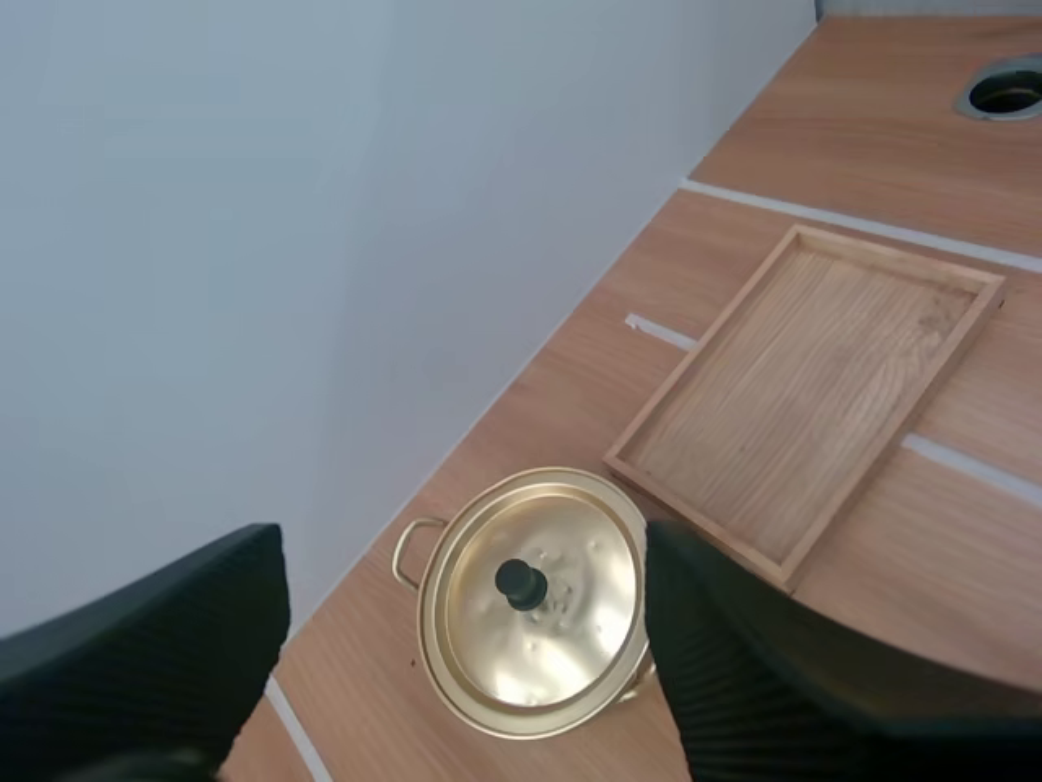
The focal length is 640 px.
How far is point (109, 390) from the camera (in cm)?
37.3
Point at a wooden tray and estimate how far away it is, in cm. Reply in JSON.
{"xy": [772, 424], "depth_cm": 45.8}
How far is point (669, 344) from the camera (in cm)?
54.7
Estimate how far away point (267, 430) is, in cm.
45.4
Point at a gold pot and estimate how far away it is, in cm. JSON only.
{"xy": [529, 611], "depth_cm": 38.8}
